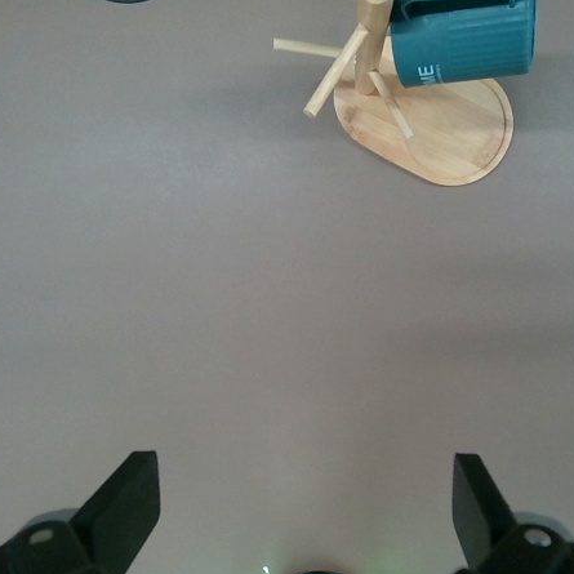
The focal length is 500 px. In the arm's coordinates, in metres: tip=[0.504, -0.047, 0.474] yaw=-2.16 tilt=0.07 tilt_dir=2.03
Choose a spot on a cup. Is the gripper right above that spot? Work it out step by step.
Cup: at (461, 32)
Spot straight below the gripper: (341, 288)
Offset right in the picture ≈ 0.095 m
Offset up in the picture ≈ 0.214 m
Picture right, in the arm's axes = (cos(yaw), sin(yaw)) = (cos(-2.16), sin(-2.16)) = (-0.556, -0.831)
Picture up, in the arm's axes = (-sin(yaw), cos(yaw)) = (0.831, -0.556)
Move = offset right × picture right + offset up × picture up = 0.095 × (-0.556, -0.831) + 0.214 × (0.831, -0.556) = (0.125, -0.198) m
Goal = tip + move = (0.504, -0.047) + (0.125, -0.198) = (0.629, -0.245) m
Length of the move = √(0.125² + (-0.198)²) = 0.234 m
Lined up (within 0.02 m)? 0.234 ≥ 0.02, so no
